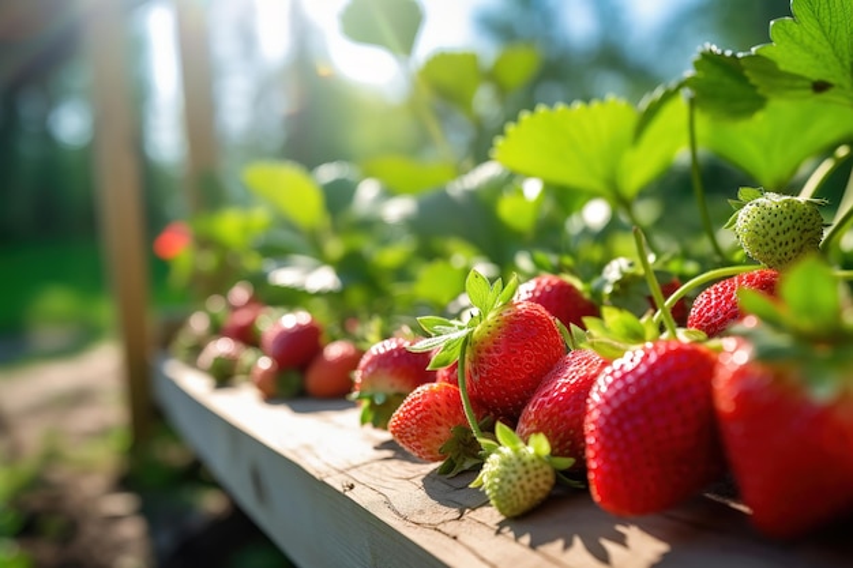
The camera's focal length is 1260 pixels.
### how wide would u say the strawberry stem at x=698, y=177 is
Maybe 0.1 inches.

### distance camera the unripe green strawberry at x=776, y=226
11.4 inches.

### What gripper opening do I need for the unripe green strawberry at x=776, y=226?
Roughly 0.7 inches.

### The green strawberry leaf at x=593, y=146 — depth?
About 15.3 inches.

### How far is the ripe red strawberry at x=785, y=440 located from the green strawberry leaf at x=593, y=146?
Roughly 6.9 inches in a straight line.

